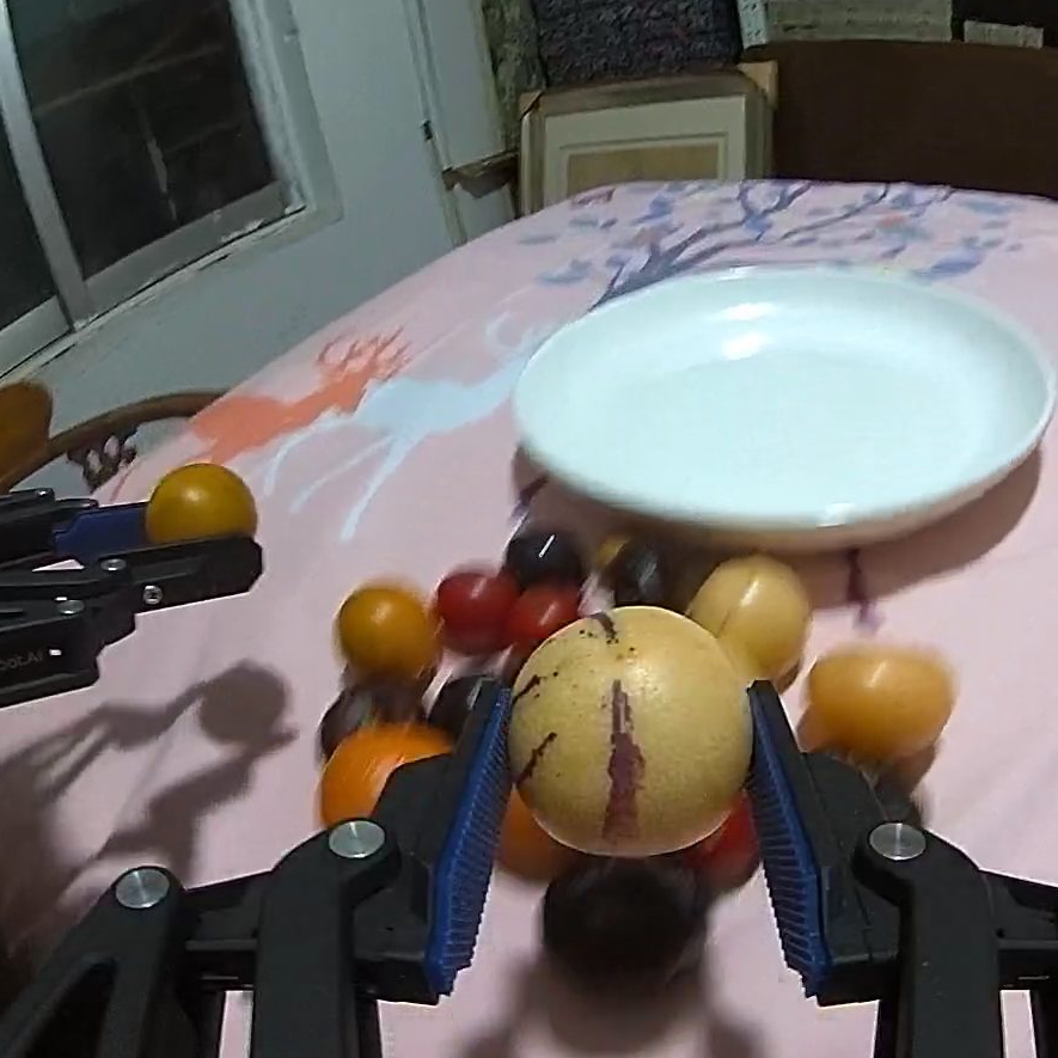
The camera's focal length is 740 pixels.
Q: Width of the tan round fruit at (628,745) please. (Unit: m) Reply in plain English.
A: Best guess: 0.037m.
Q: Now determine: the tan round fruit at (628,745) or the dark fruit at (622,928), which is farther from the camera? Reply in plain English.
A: The dark fruit is more distant.
